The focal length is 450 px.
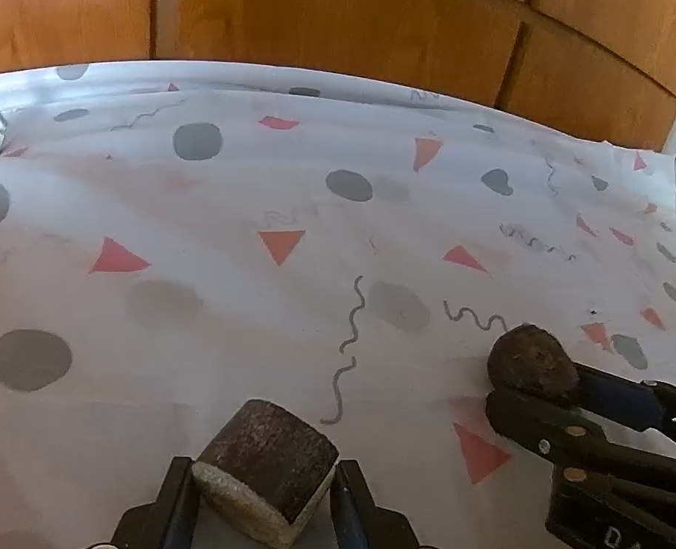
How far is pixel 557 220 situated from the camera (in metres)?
0.343

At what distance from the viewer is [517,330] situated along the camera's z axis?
0.593ft

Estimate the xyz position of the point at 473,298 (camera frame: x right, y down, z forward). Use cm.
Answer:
(7.0, 1.0, 22.7)

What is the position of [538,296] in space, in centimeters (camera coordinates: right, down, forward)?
(11.9, 0.9, 24.8)

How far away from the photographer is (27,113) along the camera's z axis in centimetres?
30.1

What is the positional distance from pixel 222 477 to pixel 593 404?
163 millimetres

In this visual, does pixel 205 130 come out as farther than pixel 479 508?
Yes

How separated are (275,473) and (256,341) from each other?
7.3 centimetres

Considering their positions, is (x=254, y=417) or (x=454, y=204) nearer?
(x=254, y=417)

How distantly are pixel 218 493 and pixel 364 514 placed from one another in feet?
0.120

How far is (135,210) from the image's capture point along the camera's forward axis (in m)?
0.211

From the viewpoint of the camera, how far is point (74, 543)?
3.44 inches

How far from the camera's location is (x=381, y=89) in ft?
1.420

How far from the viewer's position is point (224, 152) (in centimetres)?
27.4

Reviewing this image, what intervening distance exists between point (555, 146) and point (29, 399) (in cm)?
56.5

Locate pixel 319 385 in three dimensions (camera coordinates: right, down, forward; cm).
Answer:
(-0.6, 3.9, 15.6)

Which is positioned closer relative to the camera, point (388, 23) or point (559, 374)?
point (559, 374)

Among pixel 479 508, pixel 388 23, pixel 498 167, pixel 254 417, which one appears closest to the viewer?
pixel 254 417

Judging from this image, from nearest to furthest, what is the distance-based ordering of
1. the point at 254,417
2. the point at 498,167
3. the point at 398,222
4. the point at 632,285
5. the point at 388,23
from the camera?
the point at 254,417
the point at 398,222
the point at 632,285
the point at 498,167
the point at 388,23

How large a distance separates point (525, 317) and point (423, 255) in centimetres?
6.5

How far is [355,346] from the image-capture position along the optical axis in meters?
0.176

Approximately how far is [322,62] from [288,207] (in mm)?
248

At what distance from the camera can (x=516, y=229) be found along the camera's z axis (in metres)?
0.307
